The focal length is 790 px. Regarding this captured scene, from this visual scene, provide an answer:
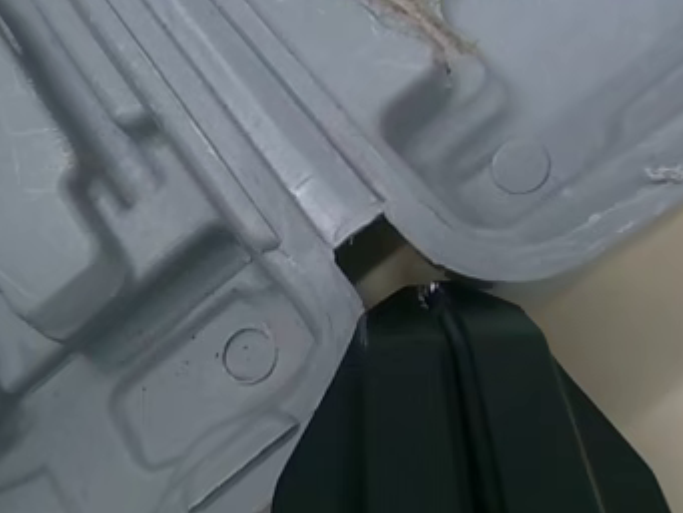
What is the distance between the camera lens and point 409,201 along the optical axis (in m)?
0.10

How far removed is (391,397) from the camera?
72mm

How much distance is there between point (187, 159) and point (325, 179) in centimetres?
2.0

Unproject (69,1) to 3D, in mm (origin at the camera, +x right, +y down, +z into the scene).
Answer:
(-43, -40, 123)

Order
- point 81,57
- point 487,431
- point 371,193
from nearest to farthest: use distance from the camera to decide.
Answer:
point 487,431, point 371,193, point 81,57

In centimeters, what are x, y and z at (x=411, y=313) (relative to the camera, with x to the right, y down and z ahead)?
(0.8, 0.6, 9.0)

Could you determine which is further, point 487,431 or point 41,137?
point 41,137

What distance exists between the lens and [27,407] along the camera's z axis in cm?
11.6

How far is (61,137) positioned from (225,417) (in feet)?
0.15

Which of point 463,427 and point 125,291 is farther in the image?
point 125,291

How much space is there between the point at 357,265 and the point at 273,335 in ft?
0.06

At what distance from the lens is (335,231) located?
9.6cm

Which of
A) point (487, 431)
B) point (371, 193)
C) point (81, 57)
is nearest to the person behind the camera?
point (487, 431)

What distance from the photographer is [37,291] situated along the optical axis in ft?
0.35

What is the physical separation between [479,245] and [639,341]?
28 mm

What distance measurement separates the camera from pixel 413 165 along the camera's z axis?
10.5 cm

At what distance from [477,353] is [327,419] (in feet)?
0.05

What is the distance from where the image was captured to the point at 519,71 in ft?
0.36

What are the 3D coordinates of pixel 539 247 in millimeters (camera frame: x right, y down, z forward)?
(23, -1, 91)

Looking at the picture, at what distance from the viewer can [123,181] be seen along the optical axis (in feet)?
0.37

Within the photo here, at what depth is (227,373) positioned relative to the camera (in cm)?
11.0

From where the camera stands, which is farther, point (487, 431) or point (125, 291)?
point (125, 291)
